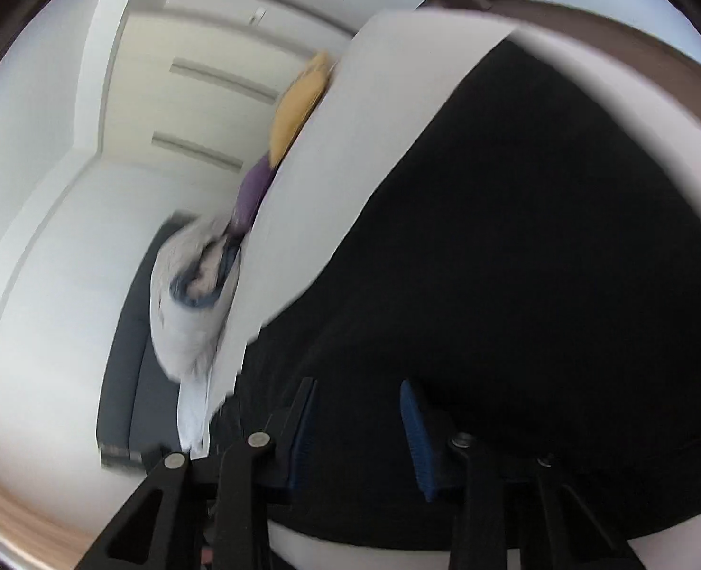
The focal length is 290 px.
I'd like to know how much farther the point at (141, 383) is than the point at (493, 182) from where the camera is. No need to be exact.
about 1160 millimetres
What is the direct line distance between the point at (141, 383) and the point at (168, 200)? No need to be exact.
about 1587 millimetres
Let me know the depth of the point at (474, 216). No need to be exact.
about 133 millimetres
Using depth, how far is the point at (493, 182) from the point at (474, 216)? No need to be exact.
about 21 millimetres
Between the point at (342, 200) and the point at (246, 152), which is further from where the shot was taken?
the point at (246, 152)
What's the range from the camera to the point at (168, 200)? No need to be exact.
about 2123 millimetres
